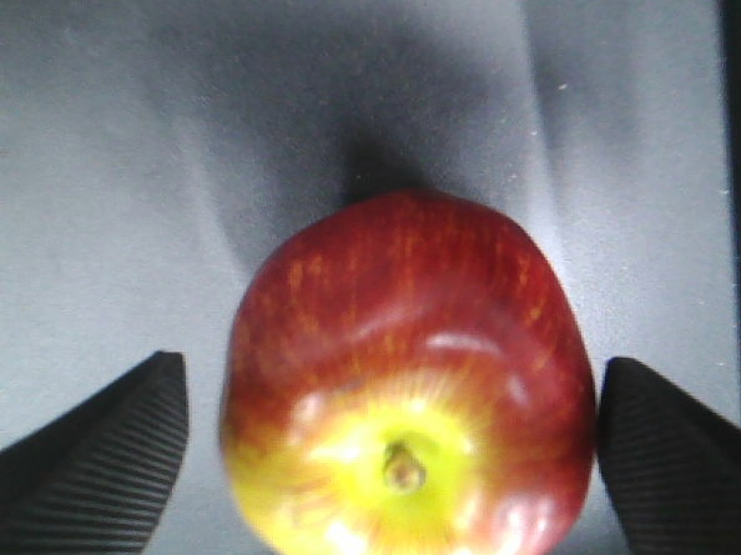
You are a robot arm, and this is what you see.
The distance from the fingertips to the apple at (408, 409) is 23 millimeters.
